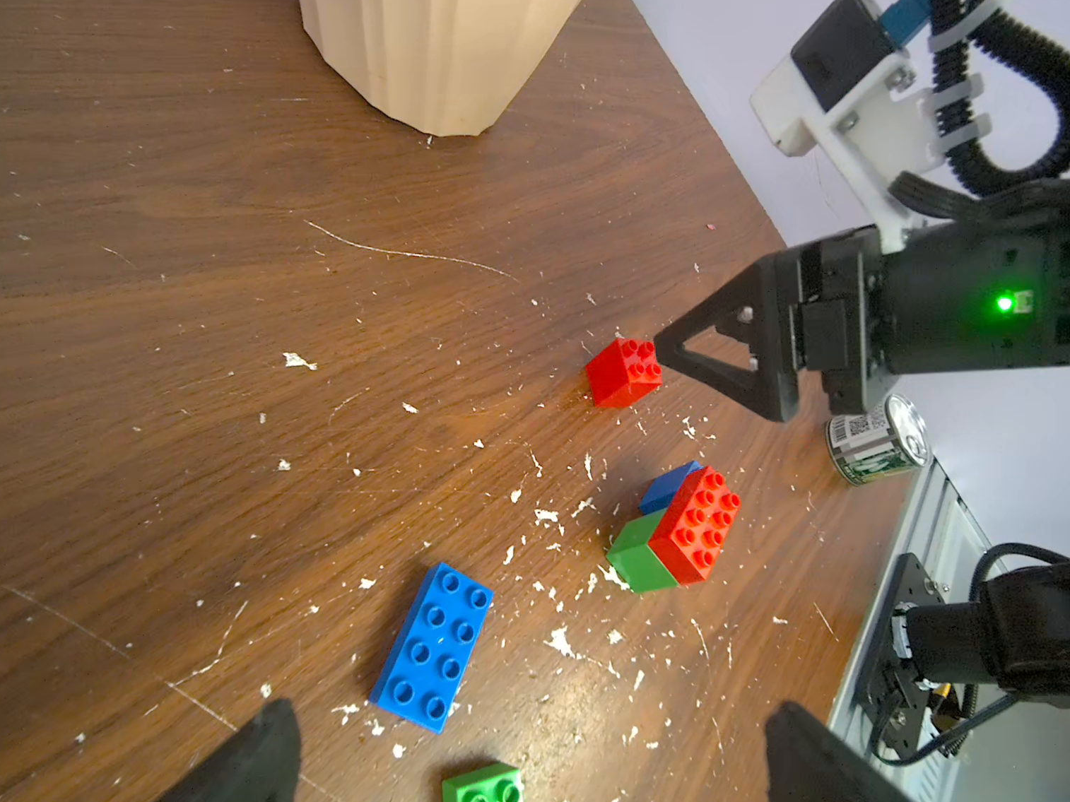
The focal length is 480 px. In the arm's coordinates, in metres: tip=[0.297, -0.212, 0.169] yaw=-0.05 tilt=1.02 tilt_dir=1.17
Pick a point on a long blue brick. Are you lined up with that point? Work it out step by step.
Long blue brick: at (416, 689)
Going straight down, the gripper lands at: (365, 693)
Error right in the picture: about 0.019 m
Error up in the picture: about 0.002 m
Picture right, in the arm's axes = (cos(yaw), sin(yaw)) = (cos(-0.05), sin(-0.05)) = (0.999, -0.050)
Picture up, in the arm's axes = (-sin(yaw), cos(yaw)) = (0.050, 0.999)
Move = error right * picture right + error up * picture up = 0.019 * (0.999, -0.050) + 0.002 * (0.050, 0.999) = (0.019, 0.001) m
New position = tip + move = (0.297, -0.212) + (0.019, 0.001) = (0.316, -0.211) m
Length of the move = sqrt(0.019^2 + 0.001^2) = 0.019 m
Lined up (within 0.02 m)? 0.019 < 0.02, so yes
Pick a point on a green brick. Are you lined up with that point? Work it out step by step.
Green brick: at (482, 798)
Going straight down, the gripper lands at: (365, 693)
Error right in the picture: about 0.051 m
Error up in the picture: about -0.037 m
Picture right, in the arm's axes = (cos(yaw), sin(yaw)) = (cos(-0.05), sin(-0.05)) = (0.999, -0.050)
Picture up, in the arm's axes = (-sin(yaw), cos(yaw)) = (0.050, 0.999)
Move = error right * picture right + error up * picture up = 0.051 * (0.999, -0.050) + (-0.037) * (0.050, 0.999) = (0.049, -0.040) m
New position = tip + move = (0.297, -0.212) + (0.049, -0.040) = (0.346, -0.252) m
Length of the move = sqrt(0.049^2 + (-0.040)^2) = 0.063 m
Lined up (within 0.02 m)? 0.063 >= 0.02, so no
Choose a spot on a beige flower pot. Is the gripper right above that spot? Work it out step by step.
Beige flower pot: at (439, 46)
Going straight down, the gripper lands at: (365, 693)
Error right in the picture: about -0.021 m (as if seen from straight overhead; perspective puts the point's pixel right of the landing spot)
Error up in the picture: about 0.322 m
Picture right, in the arm's axes = (cos(yaw), sin(yaw)) = (cos(-0.05), sin(-0.05)) = (0.999, -0.050)
Picture up, in the arm's axes = (-sin(yaw), cos(yaw)) = (0.050, 0.999)
Move = error right * picture right + error up * picture up = -0.021 * (0.999, -0.050) + 0.322 * (0.050, 0.999) = (-0.005, 0.323) m
New position = tip + move = (0.297, -0.212) + (-0.005, 0.323) = (0.292, 0.111) m
Length of the move = sqrt((-0.005)^2 + 0.323^2) = 0.323 m
Lined up (within 0.02 m)? 0.323 >= 0.02, so no
